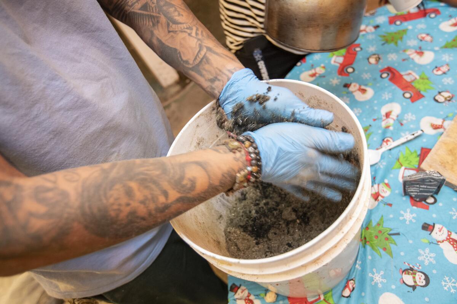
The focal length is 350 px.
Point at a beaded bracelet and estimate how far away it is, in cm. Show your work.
Location: (250, 159)
Edge pixels: (242, 135), (248, 185)
Size in pixels = sqrt((248 - 242)^2 + (185 - 135)^2) = 50 px
Actual size: about 7.5 cm
Depth = focal length * actual size / size in pixels = 350 * 7.5 / 50 = 52.5 cm
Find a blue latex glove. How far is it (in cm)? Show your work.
Location: (270, 107)
Edge pixels: (222, 89), (332, 120)
Size in pixels = sqrt((332 - 222)^2 + (120 - 89)^2) = 114 px
Actual size: about 19.8 cm
Depth = focal length * actual size / size in pixels = 350 * 19.8 / 114 = 60.8 cm
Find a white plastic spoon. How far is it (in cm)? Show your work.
Location: (398, 142)
Edge pixels: (369, 158), (422, 130)
Size in pixels = sqrt((422 - 369)^2 + (158 - 130)^2) = 60 px
Actual size: about 12.4 cm
Depth = focal length * actual size / size in pixels = 350 * 12.4 / 60 = 72.3 cm
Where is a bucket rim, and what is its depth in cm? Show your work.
Location: (324, 232)
Edge pixels: (228, 264), (347, 106)
Size in pixels = sqrt((347 - 228)^2 + (264 - 106)^2) = 198 px
Actual size: about 27.1 cm
Depth = focal length * actual size / size in pixels = 350 * 27.1 / 198 = 47.9 cm
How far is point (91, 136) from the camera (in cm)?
54.3
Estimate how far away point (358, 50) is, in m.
0.930
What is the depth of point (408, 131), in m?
0.753
